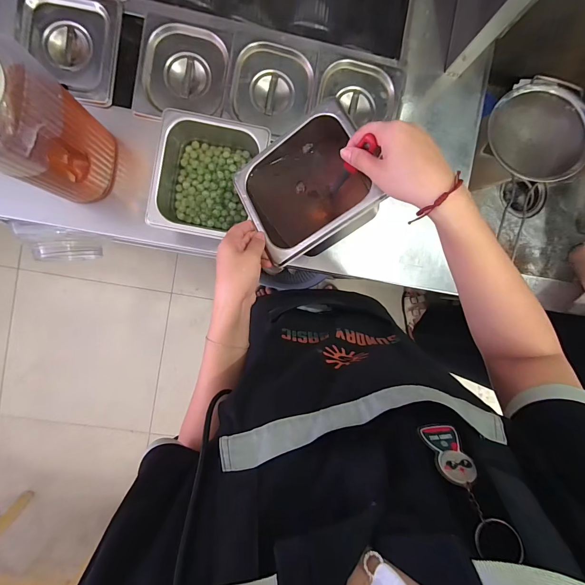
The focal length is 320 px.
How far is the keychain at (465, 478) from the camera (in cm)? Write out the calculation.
Opposite edges: (451, 425), (519, 563)
True size ≈ 9.9 cm
Size in pixels = √((519 − 451)² + (563 − 425)²) = 154 px
Distance from the camera = focal length × true size / size in pixels = 320 × 9.9 / 154 = 20.6 cm
